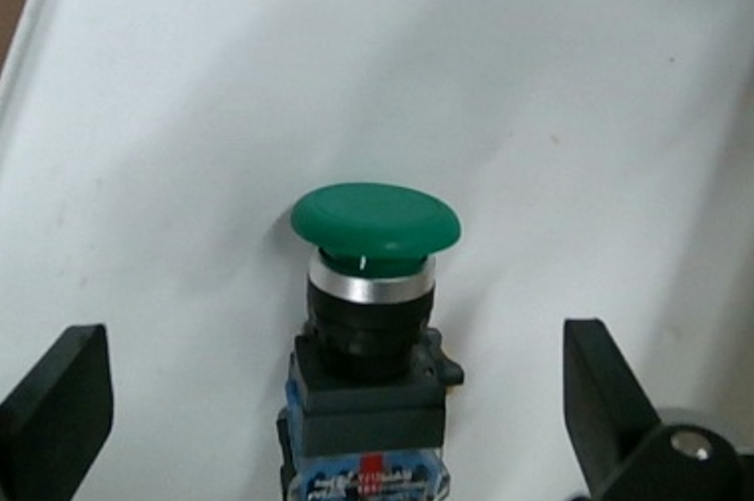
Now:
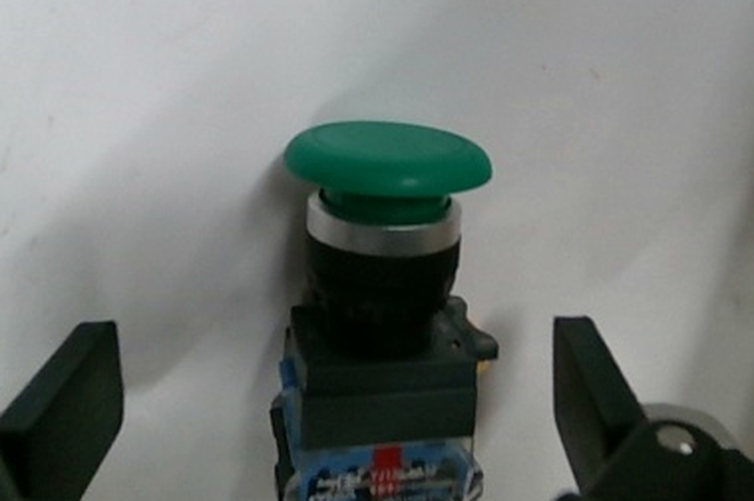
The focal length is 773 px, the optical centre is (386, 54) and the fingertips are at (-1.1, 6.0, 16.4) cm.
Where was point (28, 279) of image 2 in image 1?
[79, 312]
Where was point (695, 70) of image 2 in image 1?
[643, 133]
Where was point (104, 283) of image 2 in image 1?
[140, 315]
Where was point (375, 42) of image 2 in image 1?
[367, 115]
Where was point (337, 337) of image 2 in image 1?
[332, 366]
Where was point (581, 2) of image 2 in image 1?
[543, 79]
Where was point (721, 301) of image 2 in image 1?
[664, 331]
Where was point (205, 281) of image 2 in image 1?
[223, 314]
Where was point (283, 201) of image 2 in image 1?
[288, 248]
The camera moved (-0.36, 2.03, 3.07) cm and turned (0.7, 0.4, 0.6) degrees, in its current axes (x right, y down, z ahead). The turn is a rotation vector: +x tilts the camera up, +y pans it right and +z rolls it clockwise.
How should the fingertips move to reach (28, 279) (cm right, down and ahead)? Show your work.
In image 1: (79, 312)
Lens distortion: small
Without the rotation = (79, 312) rotated by (-0.7, -0.4, -0.6) degrees = (74, 327)
Parallax in y = 327 − 279 = 48 px
Pixels from centre = 327 − 54 = 273 px
Depth = (focal length × move down − pixels from centre × move ahead) ÷ parallax = (773 × 2.03 − 273 × 3.07) ÷ 48 = (1569.19 − 838.11) ÷ 48 = 731.08 ÷ 48 = 15.2 cm
Right of the camera = (x − centre x) × depth ÷ focal length = (28 − 386) × 15.2 ÷ 773 = -7.0 cm
Down from the camera = (y − centre y) × depth ÷ focal length = (279 − 54) × 15.2 ÷ 773 = 4.4 cm
From the fingertips = (right, down, depth) − fingertips = (-7.0, 4.4, 15.2) − (-1.1, 6.0, 16.4) = (-5.9, -1.6, -1.2) cm
Between the fingers? no
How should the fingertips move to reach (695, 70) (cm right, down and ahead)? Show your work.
In image 1: (643, 133)
Lens distortion: small
Without the rotation = (643, 133) rotated by (-0.7, -0.4, -0.6) degrees = (638, 140)
Parallax in y = 140 − 70 = 70 px
Pixels from centre = 140 − 54 = 86 px
Depth = (focal length × move down − pixels from centre × move ahead) ÷ parallax = (773 × 2.03 − 86 × 3.07) ÷ 70 = (1569.19 − 264.02) ÷ 70 = 1305.17 ÷ 70 = 18.6 cm
Right of the camera = (x − centre x) × depth ÷ focal length = (695 − 386) × 18.6 ÷ 773 = 7.4 cm
Down from the camera = (y − centre y) × depth ÷ focal length = (70 − 54) × 18.6 ÷ 773 = 0.4 cm
From the fingertips = (right, down, depth) − fingertips = (7.4, 0.4, 18.6) − (-1.1, 6.0, 16.4) = (8.5, -5.6, 2.2) cm
Between the fingers? no
